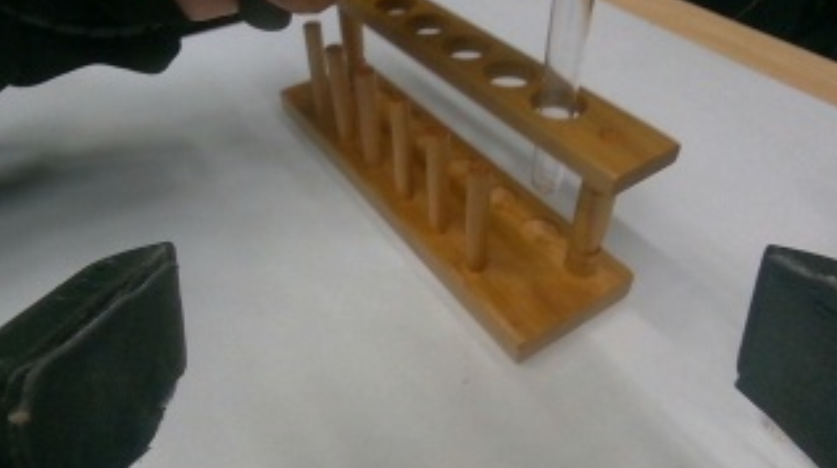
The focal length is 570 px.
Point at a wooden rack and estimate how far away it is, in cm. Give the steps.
Location: (525, 266)
Opposite edges: (414, 248), (525, 57)
Size in the image = sqrt((525 - 414)**2 + (248 - 57)**2) = 221 px
True size ~ 10.1 cm
Depth = focal length * true size / size in the image = 570 * 10.1 / 221 = 26.0 cm
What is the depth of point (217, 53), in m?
0.451
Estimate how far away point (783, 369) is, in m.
0.077
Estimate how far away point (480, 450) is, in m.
0.216
